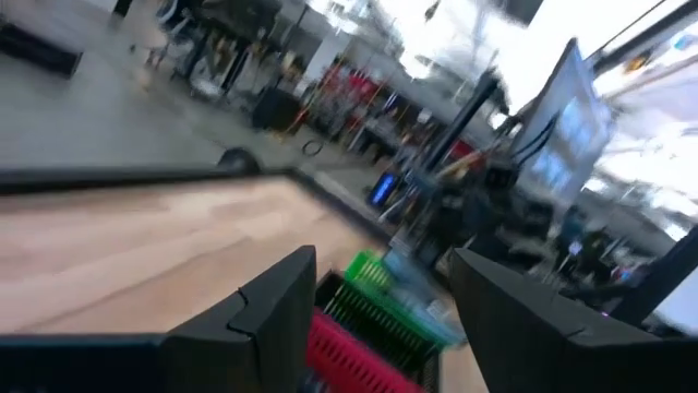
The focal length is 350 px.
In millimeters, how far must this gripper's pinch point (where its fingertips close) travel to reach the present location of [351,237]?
608

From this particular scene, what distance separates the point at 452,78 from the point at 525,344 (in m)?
4.795

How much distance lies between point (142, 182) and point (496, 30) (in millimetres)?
4745

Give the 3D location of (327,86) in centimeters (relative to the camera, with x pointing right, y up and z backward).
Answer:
(-31.8, 148.2, -461.7)

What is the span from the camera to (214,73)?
13.229 ft

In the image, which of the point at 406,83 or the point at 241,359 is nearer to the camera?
the point at 241,359

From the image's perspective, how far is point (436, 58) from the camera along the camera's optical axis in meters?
4.409

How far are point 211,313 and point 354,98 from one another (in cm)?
475.0

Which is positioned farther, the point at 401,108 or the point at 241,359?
the point at 401,108

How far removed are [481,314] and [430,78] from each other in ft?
15.628

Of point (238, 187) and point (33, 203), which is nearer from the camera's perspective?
point (33, 203)

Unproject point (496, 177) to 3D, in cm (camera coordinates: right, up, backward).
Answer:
(24.6, 3.9, -60.0)

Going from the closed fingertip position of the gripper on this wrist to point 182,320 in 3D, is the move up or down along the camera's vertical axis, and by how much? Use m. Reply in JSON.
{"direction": "down", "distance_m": 0.092}

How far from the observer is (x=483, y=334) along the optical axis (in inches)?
3.35

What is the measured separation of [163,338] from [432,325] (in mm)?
443

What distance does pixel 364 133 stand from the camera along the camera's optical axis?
4.669 metres

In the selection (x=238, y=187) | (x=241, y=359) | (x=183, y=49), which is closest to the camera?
(x=241, y=359)

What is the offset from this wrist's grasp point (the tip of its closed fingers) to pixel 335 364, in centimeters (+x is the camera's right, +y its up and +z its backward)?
(-2.6, -13.5, -22.1)

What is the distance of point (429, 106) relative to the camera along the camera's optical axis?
455.0 cm

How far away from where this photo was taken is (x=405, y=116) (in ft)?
15.094

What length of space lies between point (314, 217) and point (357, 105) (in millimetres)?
4135

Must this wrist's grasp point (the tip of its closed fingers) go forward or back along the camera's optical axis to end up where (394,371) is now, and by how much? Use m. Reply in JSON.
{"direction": "forward", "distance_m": 0.221}

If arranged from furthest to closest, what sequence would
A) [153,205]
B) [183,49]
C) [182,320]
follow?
1. [183,49]
2. [153,205]
3. [182,320]

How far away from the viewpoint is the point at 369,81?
4563 mm

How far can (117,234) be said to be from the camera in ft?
1.221

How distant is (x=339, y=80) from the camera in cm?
458.6

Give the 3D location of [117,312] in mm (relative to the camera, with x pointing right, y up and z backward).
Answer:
(-200, -96, -298)
